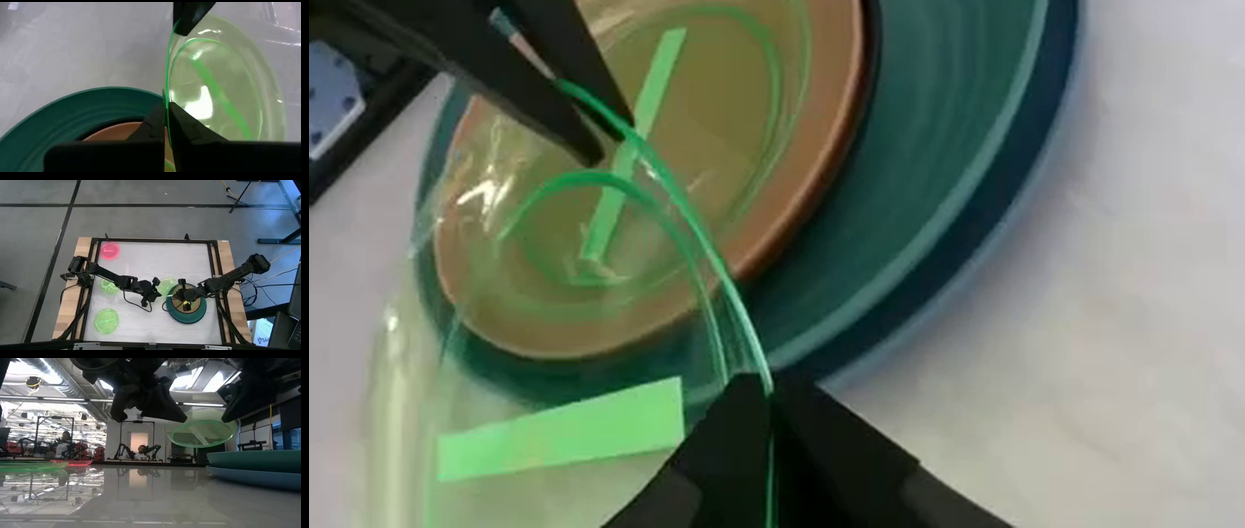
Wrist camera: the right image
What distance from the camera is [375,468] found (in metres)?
0.291

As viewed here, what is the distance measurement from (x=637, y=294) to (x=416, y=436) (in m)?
0.141

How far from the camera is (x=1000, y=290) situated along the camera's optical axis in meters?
0.206

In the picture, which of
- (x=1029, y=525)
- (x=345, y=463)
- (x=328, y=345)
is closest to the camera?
(x=1029, y=525)

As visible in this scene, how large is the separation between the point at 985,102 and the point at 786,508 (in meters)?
0.136

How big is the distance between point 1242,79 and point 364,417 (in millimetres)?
346

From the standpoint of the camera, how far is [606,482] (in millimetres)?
234

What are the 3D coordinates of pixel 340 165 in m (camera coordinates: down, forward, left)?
(-0.059, 0.406, 0.260)

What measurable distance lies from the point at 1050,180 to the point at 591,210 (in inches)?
5.50

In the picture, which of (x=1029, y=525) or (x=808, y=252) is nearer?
(x=1029, y=525)

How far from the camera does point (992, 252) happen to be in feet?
0.693

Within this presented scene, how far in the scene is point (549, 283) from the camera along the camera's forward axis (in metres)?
0.235

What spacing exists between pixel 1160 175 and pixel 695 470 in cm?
17.2

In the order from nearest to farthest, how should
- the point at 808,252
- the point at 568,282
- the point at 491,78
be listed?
the point at 491,78 < the point at 808,252 < the point at 568,282

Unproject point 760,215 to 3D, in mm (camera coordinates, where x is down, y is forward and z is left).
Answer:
(-14, 204, 5)

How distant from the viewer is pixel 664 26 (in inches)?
10.38

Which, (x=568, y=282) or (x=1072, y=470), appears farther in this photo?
(x=568, y=282)

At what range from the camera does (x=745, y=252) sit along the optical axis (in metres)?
0.201

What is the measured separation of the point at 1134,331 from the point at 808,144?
0.094 meters

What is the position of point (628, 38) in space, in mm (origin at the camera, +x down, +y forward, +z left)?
(-84, 269, 56)

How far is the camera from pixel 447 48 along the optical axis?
14.3 centimetres

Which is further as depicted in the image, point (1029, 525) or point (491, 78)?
point (1029, 525)

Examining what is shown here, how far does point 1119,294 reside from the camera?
19.2 cm
